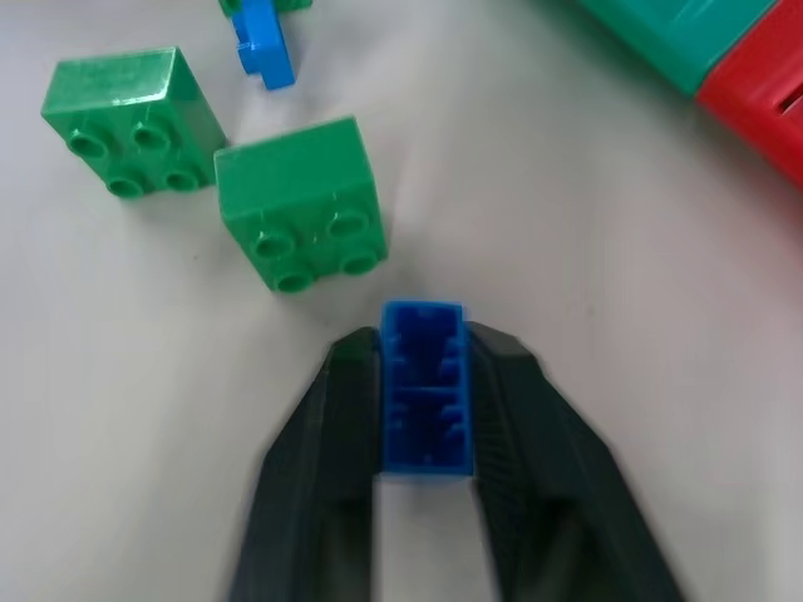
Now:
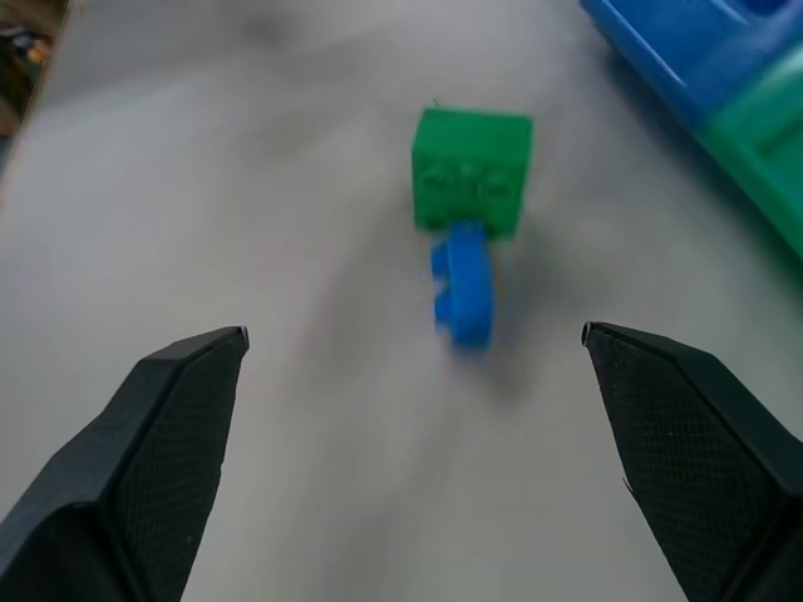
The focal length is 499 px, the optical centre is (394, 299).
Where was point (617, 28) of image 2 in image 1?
out of view
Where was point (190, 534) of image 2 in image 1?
on the gripper
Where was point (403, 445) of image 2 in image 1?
hidden
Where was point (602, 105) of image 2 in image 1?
out of view
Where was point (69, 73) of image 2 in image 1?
out of view
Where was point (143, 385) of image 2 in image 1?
on the gripper
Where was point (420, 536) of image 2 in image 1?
hidden
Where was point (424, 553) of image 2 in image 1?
hidden
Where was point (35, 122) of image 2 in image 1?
out of view
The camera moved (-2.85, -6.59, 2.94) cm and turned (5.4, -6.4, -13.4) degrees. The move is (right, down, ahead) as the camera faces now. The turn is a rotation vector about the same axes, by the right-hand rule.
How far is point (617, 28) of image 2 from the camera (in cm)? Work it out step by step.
In image 1: out of view, so can't triangulate
Depth ≈ 17.2 cm
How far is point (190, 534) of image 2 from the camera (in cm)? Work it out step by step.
In image 1: it moves with the camera, so can't triangulate
Depth ≈ 7.2 cm
